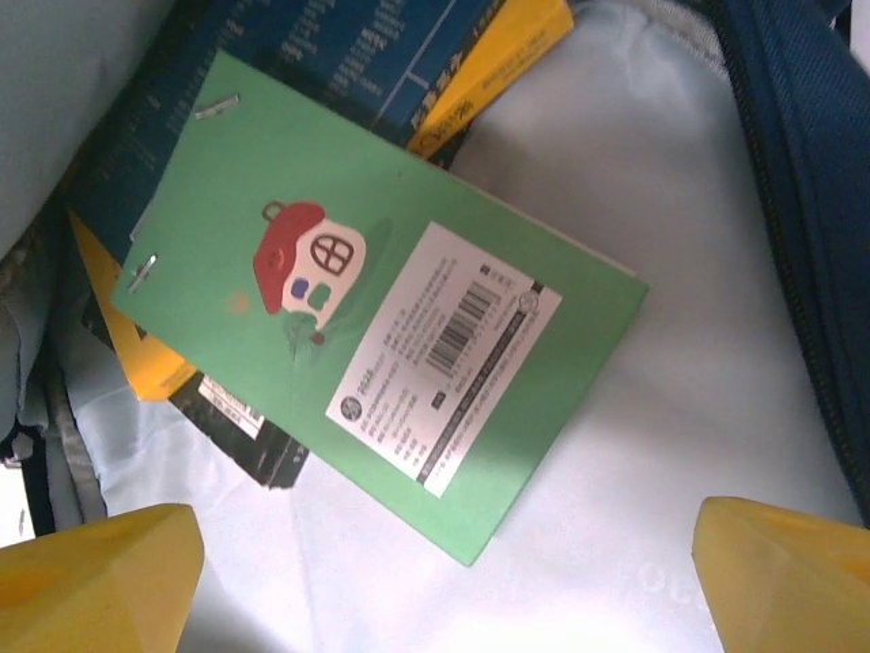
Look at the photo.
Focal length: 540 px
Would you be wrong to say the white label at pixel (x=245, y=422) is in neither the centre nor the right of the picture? no
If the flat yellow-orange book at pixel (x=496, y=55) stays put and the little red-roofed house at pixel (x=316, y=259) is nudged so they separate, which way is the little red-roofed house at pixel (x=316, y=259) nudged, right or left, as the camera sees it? left
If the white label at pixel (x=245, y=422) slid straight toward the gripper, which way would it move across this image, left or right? right
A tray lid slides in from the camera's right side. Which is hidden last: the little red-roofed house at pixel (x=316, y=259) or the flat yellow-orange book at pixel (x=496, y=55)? the little red-roofed house
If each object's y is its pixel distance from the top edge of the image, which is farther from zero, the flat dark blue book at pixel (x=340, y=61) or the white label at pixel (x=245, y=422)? the white label
